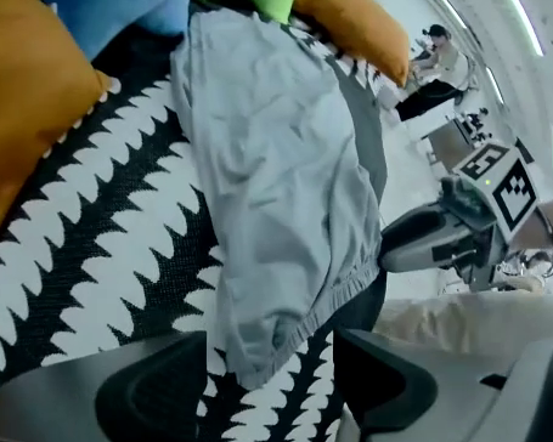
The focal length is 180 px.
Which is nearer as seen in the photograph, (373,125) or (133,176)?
(133,176)

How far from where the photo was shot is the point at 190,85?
0.469 feet

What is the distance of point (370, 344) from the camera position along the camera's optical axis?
2.33 inches

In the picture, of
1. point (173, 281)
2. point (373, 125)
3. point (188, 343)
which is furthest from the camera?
point (373, 125)

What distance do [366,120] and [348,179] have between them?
290mm

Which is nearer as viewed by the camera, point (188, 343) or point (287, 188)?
point (188, 343)

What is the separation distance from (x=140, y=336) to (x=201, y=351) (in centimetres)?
5.0

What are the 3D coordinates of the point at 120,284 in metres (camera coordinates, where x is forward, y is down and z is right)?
(0.084, 0.035, -0.091)

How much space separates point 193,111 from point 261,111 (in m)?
0.069

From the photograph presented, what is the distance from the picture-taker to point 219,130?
0.146 meters

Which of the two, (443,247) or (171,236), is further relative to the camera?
(443,247)

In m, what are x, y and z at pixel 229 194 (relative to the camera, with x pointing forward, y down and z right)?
(0.136, -0.020, -0.035)

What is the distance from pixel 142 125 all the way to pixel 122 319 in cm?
13.5

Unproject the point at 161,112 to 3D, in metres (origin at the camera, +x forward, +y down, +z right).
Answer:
(0.127, -0.091, -0.092)

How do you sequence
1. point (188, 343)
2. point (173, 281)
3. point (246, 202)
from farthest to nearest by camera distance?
point (246, 202) → point (173, 281) → point (188, 343)

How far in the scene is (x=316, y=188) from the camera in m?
0.180

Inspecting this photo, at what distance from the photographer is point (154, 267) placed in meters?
0.098

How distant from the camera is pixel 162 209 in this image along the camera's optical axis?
10.8 centimetres

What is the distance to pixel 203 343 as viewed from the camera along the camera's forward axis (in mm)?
70

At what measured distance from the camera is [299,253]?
0.470ft

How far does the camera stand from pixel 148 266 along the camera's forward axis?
96 millimetres

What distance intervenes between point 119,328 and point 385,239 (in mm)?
266

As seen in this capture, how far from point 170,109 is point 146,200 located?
0.085 m
